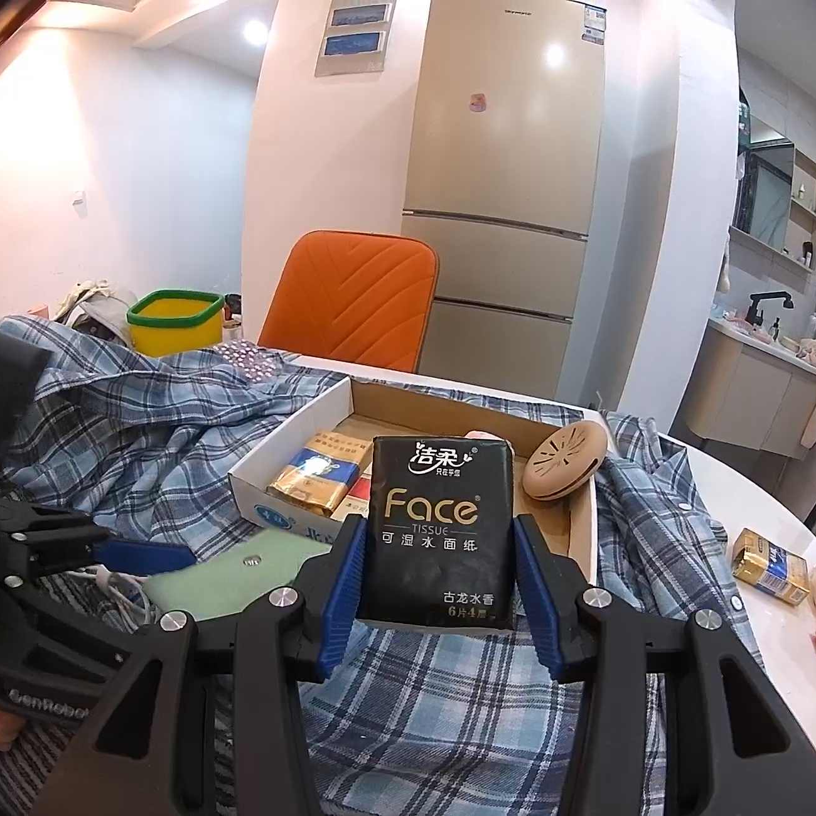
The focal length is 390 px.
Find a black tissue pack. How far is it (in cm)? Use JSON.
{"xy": [438, 565], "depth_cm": 10.8}
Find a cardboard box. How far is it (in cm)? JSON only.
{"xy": [358, 409], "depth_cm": 39.4}
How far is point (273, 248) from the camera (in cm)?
154.4
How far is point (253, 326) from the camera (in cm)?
175.8
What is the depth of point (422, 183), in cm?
91.4
